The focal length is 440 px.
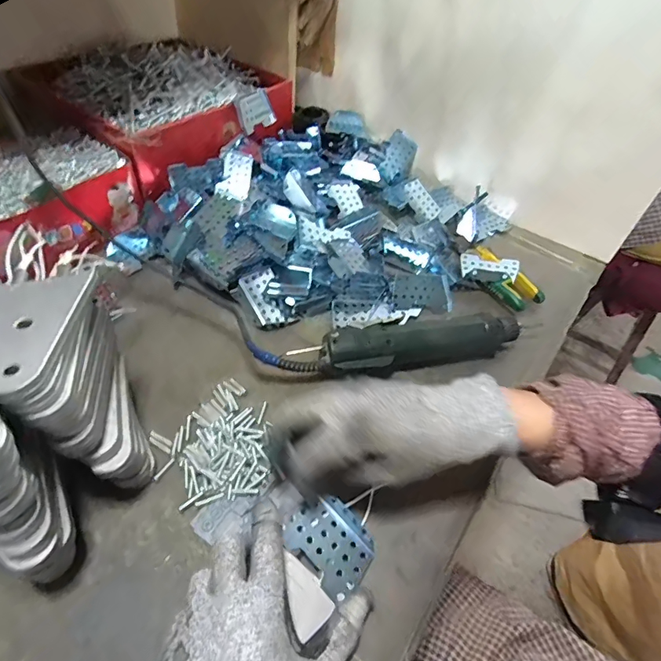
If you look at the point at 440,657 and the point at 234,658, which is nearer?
the point at 234,658

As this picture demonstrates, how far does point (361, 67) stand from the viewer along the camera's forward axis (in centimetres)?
65.6

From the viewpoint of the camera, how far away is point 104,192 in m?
0.496

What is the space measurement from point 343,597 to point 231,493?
0.113 meters

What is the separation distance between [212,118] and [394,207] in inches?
10.94

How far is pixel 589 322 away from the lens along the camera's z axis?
1.569 m

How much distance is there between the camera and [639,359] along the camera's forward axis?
1488 millimetres

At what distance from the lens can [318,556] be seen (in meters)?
0.310

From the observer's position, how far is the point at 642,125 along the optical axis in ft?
1.692

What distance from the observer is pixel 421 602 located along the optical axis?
311 mm

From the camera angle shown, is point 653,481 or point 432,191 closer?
point 653,481

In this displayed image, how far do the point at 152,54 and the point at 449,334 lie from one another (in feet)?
1.908

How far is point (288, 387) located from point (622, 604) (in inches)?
35.38

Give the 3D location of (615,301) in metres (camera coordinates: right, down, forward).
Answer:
(0.738, -0.074, 1.132)

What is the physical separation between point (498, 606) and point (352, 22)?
78.2 centimetres

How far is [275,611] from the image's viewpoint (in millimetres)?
253

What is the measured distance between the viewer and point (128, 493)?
34.2 cm

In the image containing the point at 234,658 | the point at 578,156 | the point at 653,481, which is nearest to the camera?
the point at 234,658

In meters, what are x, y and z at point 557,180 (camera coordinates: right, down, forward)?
(0.317, -0.209, 0.609)

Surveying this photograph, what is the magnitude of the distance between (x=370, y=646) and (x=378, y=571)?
46mm

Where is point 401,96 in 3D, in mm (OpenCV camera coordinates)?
(106, -348, 651)

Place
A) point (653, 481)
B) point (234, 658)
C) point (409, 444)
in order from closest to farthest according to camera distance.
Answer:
point (234, 658) → point (409, 444) → point (653, 481)
